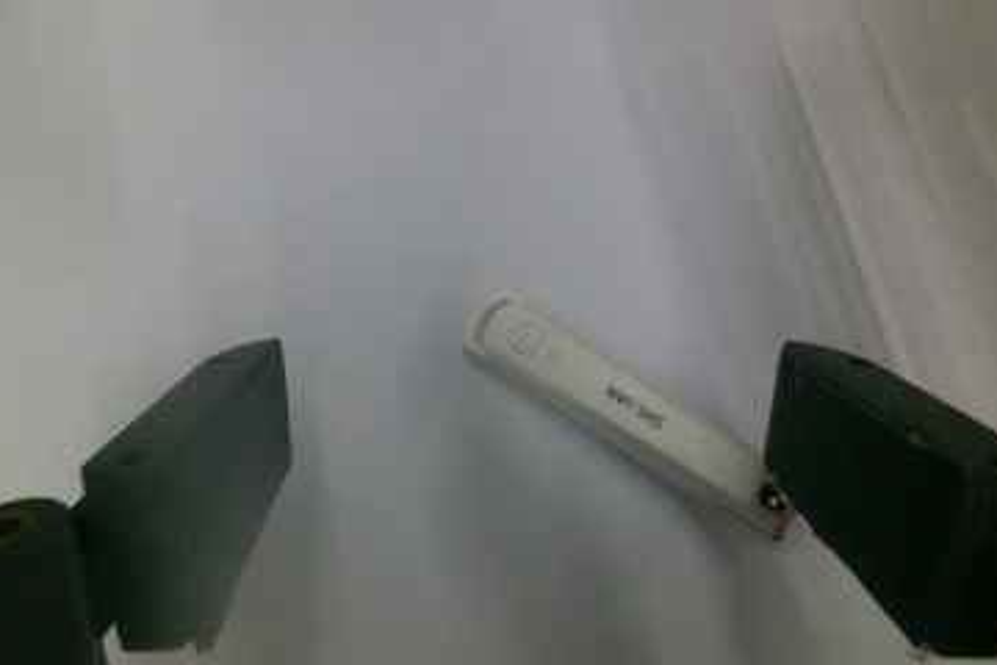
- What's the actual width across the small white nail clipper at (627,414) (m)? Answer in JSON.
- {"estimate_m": 0.013}
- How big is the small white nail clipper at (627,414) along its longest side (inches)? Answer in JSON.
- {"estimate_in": 2.8}
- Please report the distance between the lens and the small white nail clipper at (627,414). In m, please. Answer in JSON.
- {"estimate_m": 0.115}
